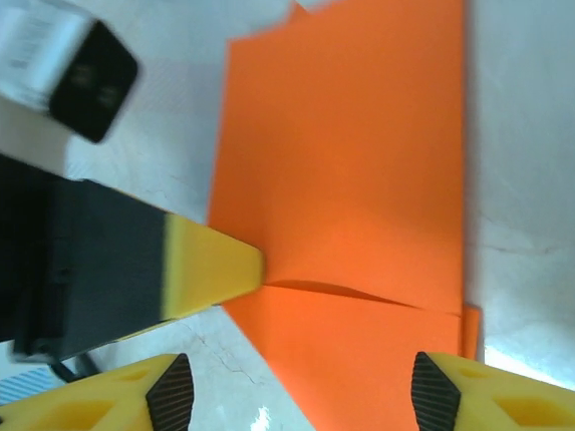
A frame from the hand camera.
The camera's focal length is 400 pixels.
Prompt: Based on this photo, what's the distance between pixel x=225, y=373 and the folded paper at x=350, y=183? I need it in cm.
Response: 15.2 centimetres

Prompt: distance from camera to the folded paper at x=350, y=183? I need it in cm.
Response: 13.7 centimetres

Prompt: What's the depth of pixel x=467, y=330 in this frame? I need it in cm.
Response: 11.6 centimetres

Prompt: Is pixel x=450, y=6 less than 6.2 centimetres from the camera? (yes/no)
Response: no

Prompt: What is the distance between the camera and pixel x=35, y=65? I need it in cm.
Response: 14.2 centimetres

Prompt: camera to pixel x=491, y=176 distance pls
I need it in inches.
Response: 4.3 inches

